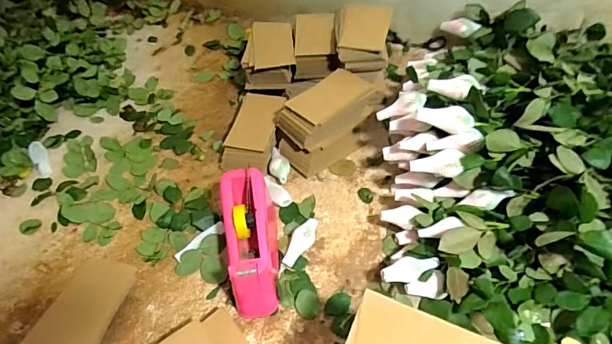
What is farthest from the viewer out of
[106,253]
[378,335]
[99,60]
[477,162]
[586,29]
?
[99,60]

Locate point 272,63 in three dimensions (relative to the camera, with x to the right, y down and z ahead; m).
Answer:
(-0.063, -0.207, 0.808)

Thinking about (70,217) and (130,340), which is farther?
(70,217)

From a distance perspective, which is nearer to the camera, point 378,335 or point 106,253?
point 378,335

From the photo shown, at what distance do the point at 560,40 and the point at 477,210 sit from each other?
1.443 feet

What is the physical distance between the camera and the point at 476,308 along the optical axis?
1.854 ft

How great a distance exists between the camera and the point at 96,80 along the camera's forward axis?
0.94 meters

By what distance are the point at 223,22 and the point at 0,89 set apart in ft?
1.71

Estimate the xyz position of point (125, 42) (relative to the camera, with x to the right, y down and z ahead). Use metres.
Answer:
(-0.434, -0.311, 1.014)

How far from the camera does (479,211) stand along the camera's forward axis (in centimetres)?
60.9

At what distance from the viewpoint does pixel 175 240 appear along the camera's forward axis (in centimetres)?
69.3

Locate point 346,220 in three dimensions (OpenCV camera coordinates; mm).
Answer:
(68, 82, 712)

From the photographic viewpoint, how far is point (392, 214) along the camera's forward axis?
2.130ft

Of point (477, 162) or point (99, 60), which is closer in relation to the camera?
point (477, 162)

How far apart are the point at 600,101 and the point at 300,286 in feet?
1.68

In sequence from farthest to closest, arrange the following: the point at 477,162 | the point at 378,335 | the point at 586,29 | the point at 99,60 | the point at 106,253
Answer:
the point at 99,60, the point at 586,29, the point at 106,253, the point at 477,162, the point at 378,335

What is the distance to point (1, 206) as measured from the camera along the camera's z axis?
0.76 m

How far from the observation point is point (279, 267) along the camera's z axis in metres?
0.66

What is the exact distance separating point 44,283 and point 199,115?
1.368ft

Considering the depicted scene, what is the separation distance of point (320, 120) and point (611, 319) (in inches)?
18.80

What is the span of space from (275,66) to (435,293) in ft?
1.63

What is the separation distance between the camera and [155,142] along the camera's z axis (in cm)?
84.7

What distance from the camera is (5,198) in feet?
2.54
